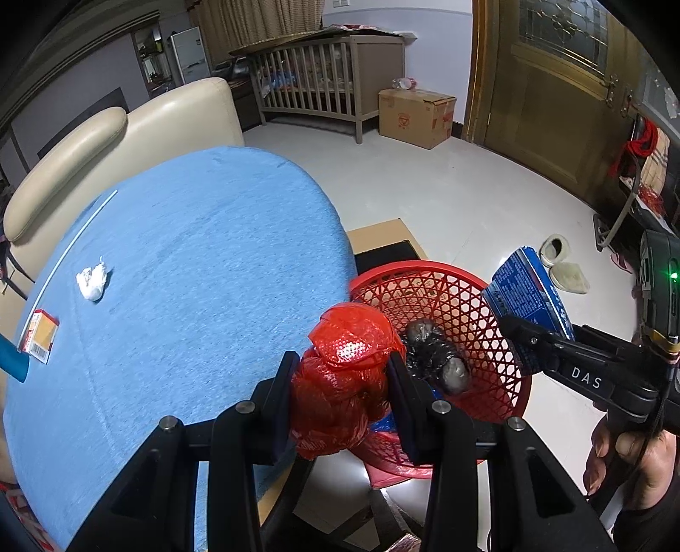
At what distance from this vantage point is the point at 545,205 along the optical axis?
122.2cm

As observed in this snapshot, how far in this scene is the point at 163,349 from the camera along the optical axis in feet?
0.70

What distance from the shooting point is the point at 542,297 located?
148mm

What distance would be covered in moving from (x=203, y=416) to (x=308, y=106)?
2.25m

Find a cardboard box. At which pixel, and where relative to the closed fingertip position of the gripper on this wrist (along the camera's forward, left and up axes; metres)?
[415, 117], offset (1.343, -0.530, 1.243)

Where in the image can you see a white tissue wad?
(92, 283)

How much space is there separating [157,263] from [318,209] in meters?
0.23

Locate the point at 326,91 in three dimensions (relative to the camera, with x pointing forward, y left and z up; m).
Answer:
(1.511, 0.093, 1.472)

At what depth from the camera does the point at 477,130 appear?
158.0 centimetres

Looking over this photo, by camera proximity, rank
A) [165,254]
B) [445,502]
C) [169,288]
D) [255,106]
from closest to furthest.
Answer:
[445,502] < [169,288] < [165,254] < [255,106]

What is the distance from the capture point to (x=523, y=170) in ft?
4.78

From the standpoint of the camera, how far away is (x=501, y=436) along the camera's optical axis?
6.0 cm

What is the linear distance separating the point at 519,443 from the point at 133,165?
0.93 metres

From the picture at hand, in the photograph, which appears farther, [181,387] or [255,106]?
[255,106]

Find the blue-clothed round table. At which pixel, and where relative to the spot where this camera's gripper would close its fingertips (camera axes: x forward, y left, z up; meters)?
(191, 255), offset (0.155, 0.183, 0.078)

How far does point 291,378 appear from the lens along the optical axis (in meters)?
0.10

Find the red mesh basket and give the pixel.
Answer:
(425, 274)

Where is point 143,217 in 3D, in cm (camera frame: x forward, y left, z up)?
(36.5, 35.8, 13.3)

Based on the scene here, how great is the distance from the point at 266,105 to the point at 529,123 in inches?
91.03

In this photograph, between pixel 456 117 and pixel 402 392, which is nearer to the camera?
pixel 402 392

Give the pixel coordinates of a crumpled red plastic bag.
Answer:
(340, 395)

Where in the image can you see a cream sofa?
[128,128]

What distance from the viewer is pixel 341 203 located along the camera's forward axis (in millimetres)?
1294
